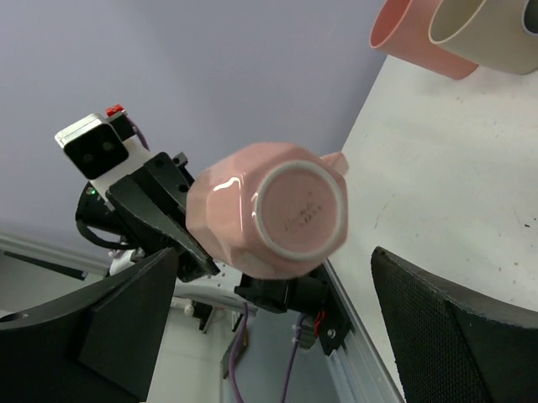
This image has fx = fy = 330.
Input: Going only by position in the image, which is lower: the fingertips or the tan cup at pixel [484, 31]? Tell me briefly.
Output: In the image, the fingertips appear lower than the tan cup at pixel [484, 31].
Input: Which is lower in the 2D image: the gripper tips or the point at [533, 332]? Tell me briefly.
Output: The point at [533, 332] is lower in the 2D image.
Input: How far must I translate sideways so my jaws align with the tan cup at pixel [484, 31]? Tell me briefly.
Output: About 19.2 cm right, I think.
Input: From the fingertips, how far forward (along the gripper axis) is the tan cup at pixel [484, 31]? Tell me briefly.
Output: Still 23.3 cm.
